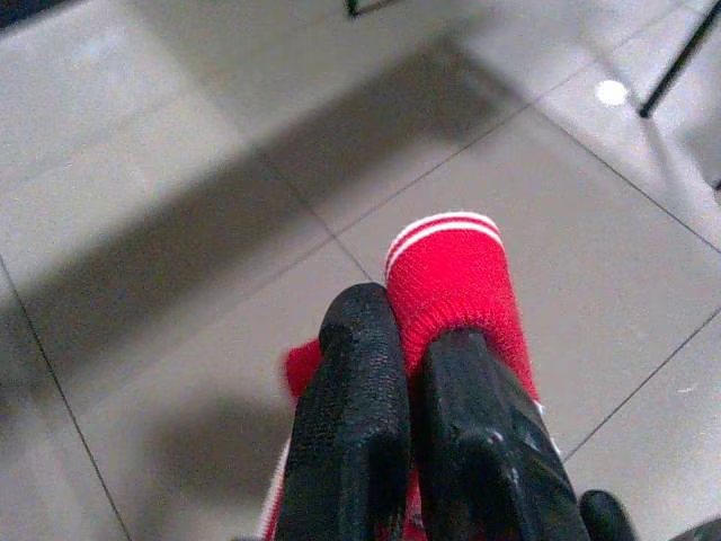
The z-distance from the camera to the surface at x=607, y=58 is 105 cm.
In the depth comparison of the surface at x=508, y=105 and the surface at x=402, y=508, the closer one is the surface at x=402, y=508.
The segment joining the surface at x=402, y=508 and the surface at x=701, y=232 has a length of 107 cm.
